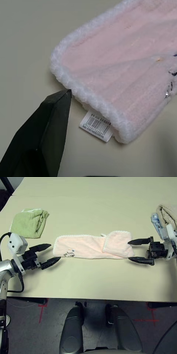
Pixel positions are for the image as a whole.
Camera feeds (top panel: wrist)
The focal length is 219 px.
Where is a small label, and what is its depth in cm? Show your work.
Location: (97, 126)
Endpoints: (83, 117), (111, 134)
Size in the image = √((111 - 83)² + (134 - 117)²) = 33 px
Real size ≈ 2.4 cm
Distance from the camera = focal length · real size / size in the image = 219 · 2.4 / 33 = 15.9 cm
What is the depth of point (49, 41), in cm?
21.6
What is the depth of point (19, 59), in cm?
19.8
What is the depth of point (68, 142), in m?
0.151
